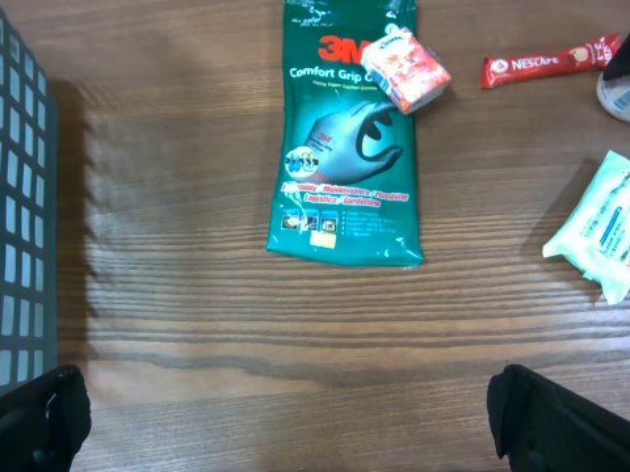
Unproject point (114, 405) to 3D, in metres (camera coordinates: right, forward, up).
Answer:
(-0.173, 0.358, -0.147)

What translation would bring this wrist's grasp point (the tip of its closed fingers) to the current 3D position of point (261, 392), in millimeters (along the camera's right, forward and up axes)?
(-41, 270, -101)

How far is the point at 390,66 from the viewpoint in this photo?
1.325ft

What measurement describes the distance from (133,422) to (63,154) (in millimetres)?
266

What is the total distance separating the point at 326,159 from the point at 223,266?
0.14m

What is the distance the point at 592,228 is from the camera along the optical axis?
379 millimetres

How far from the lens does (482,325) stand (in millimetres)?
385

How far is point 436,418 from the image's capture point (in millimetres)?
365

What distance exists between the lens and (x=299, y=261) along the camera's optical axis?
393 mm

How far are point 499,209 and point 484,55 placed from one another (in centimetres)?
17.0

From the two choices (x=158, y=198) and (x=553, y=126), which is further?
(x=553, y=126)

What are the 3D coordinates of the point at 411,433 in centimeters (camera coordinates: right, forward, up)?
(8.1, 36.1, -16.7)

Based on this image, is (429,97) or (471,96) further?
(471,96)

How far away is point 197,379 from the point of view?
365mm

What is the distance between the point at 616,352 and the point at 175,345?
38.9cm

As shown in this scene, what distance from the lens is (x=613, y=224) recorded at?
381 mm

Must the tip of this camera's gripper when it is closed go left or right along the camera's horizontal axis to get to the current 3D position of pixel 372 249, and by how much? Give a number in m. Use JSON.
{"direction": "right", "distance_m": 0.055}

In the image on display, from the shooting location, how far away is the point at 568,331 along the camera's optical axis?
1.268ft

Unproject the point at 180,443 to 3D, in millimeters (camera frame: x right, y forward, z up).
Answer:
(-114, 353, -176)

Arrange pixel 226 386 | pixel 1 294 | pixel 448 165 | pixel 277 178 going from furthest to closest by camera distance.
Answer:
pixel 448 165
pixel 277 178
pixel 226 386
pixel 1 294

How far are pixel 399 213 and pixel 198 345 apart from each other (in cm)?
21.5

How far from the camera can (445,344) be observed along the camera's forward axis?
0.38m

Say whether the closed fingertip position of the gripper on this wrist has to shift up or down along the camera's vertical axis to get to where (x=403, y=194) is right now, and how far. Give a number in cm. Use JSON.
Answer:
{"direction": "up", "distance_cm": 7.2}

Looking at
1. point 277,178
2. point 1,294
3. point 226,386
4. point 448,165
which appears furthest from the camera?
point 448,165

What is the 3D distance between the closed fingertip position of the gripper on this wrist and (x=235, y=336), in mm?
293

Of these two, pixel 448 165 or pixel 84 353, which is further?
pixel 448 165

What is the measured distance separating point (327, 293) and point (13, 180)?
0.870 feet
